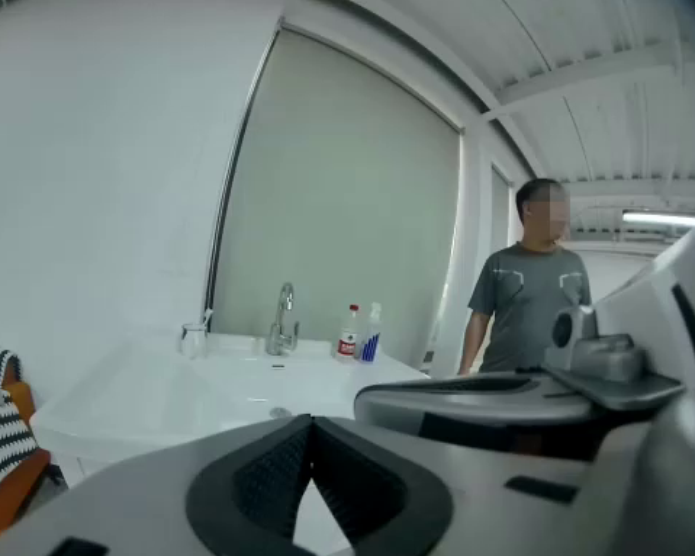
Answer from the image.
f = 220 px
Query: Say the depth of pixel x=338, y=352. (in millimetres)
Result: roughly 826 mm
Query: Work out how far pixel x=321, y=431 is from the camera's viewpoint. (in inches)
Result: roughly 3 in
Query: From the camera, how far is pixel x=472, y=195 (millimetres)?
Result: roughly 1734 mm
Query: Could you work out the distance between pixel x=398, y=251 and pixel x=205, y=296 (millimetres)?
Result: roughly 1105 mm
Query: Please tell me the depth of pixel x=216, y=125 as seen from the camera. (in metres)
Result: roughly 0.65 m
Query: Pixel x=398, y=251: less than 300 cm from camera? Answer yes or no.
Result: yes
